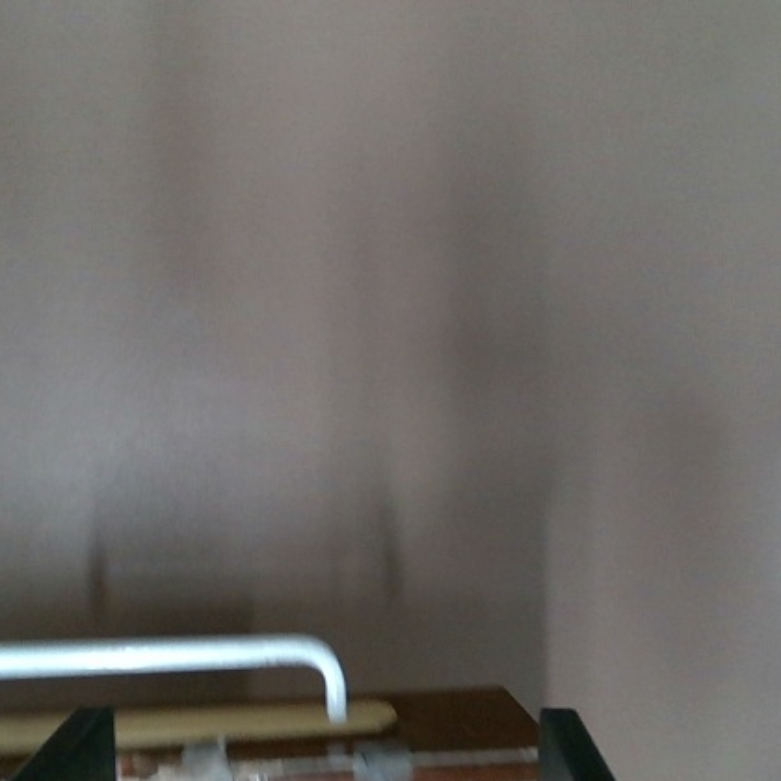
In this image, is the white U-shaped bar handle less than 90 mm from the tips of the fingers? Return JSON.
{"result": false}
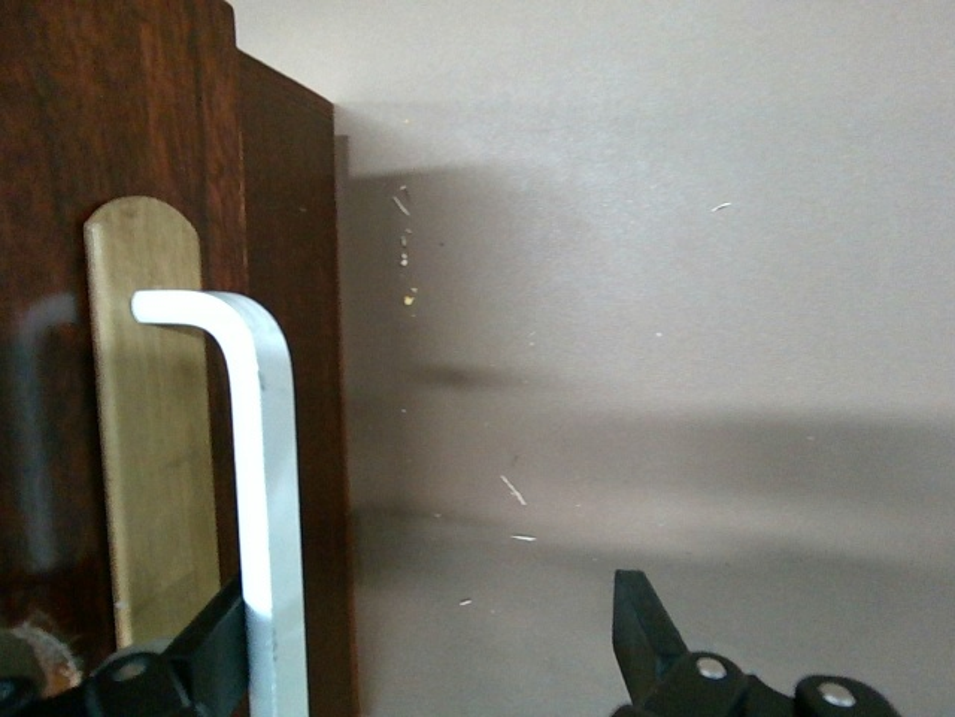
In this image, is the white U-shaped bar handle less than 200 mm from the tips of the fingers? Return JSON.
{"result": true}
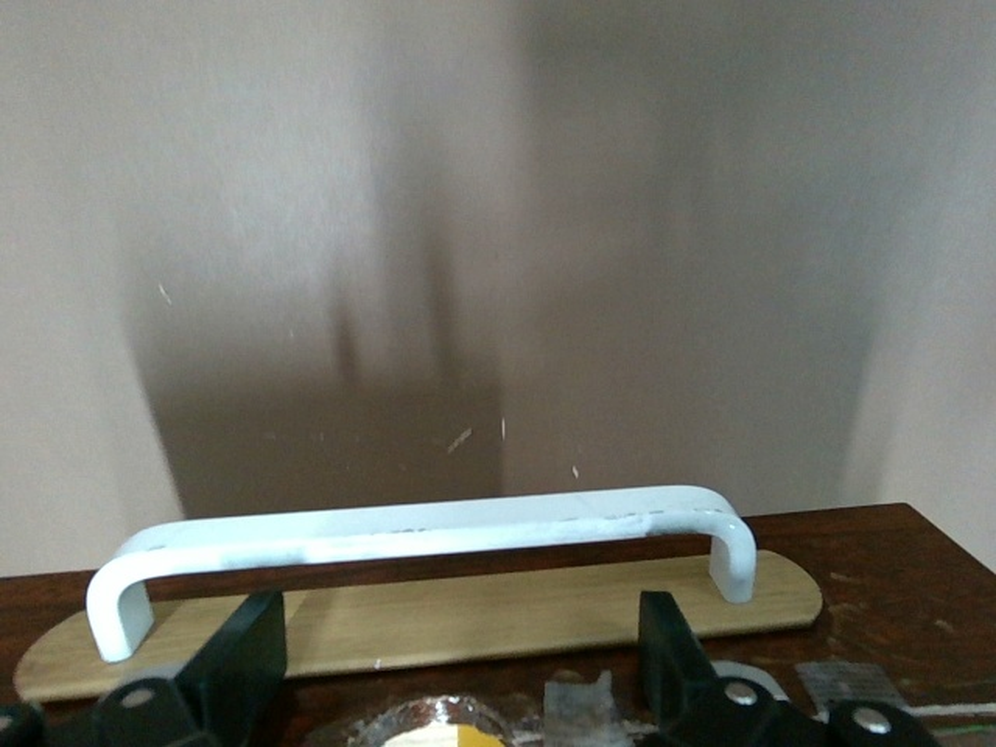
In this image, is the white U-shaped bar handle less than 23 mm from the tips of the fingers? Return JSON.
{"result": false}
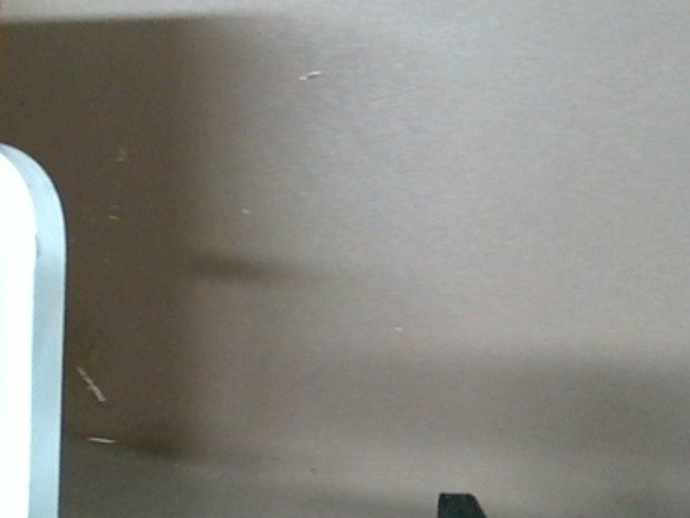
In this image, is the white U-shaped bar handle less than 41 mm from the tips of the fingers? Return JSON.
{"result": false}
